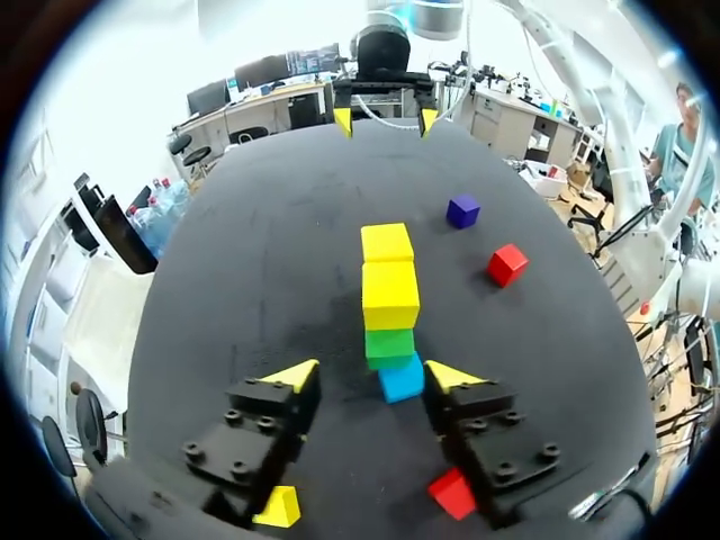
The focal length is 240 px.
hey which is further back, the red cube @ (509, 263) or the blue cube @ (403, 383)
The red cube
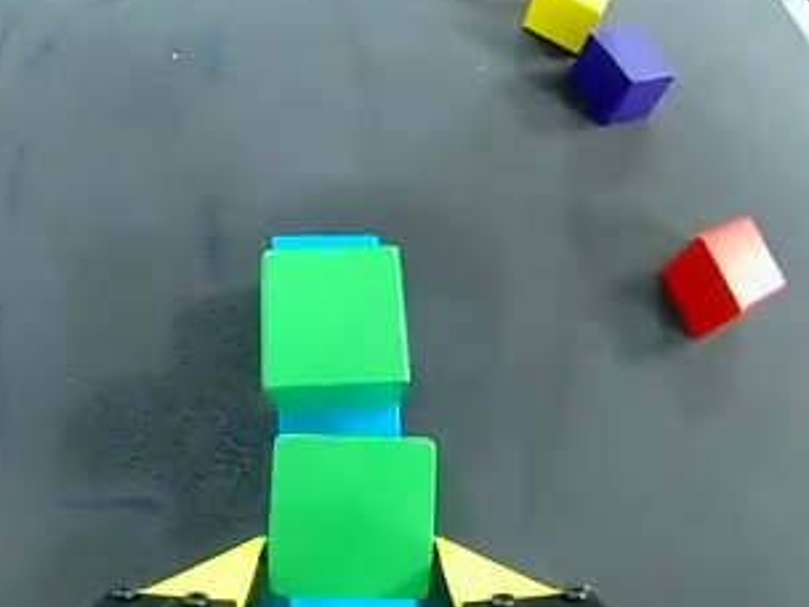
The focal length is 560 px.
hey which is further back, the red cube @ (727, 270) or the green cube @ (349, 496)
The red cube
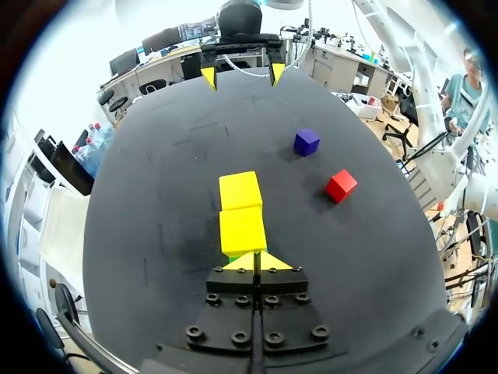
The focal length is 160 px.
hey which is further back, the purple cube @ (306, 140) or the yellow cube @ (239, 188)
The purple cube
